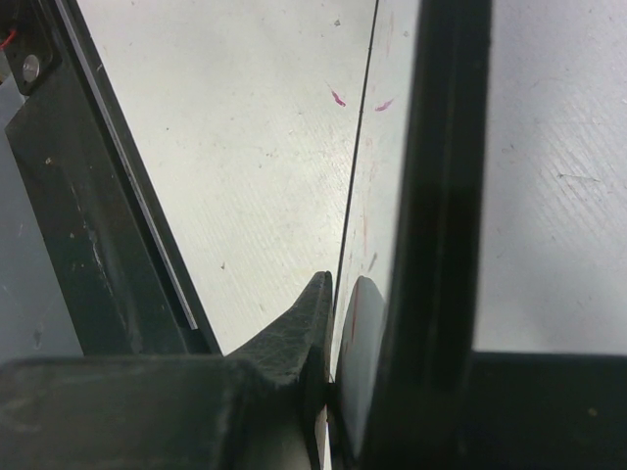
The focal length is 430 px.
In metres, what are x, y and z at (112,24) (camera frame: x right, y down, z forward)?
(-0.200, -0.210, 0.439)

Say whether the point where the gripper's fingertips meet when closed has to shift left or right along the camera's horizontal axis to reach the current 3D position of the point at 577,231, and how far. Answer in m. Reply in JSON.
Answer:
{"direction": "right", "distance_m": 0.143}

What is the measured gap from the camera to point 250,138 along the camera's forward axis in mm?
352

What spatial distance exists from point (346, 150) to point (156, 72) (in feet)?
0.709

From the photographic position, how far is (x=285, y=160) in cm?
33.5

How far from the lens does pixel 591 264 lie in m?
0.229

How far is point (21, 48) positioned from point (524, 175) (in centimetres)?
55.2

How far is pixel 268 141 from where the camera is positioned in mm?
343

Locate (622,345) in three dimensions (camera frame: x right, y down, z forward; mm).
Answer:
(173, 62, 222)

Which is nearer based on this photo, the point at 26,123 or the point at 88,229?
the point at 88,229

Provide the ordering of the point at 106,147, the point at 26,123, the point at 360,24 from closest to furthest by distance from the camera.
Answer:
the point at 360,24
the point at 106,147
the point at 26,123

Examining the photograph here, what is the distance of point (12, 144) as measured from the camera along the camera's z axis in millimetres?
520

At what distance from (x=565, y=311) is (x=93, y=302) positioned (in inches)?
16.76

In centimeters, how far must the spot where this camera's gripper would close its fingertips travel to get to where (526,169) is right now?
16.5

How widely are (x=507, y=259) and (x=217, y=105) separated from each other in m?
0.264

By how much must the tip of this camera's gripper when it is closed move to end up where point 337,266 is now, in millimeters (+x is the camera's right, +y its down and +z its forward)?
(8, 5, 160)

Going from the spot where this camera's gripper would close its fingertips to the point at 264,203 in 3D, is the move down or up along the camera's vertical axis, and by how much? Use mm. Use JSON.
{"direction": "up", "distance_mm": 43}

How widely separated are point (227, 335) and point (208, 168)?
14.3 centimetres

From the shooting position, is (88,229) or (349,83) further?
(88,229)

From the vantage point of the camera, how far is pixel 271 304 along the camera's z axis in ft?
1.119

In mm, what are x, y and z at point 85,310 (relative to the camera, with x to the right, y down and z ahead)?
(-232, 78, 454)

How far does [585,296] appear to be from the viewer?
0.231 metres

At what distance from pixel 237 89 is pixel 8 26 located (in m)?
0.330

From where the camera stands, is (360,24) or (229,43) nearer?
(360,24)

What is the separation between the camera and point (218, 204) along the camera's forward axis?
0.369 meters

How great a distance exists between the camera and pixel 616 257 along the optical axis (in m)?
0.223

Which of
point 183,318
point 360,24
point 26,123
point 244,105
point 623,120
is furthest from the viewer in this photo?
point 26,123
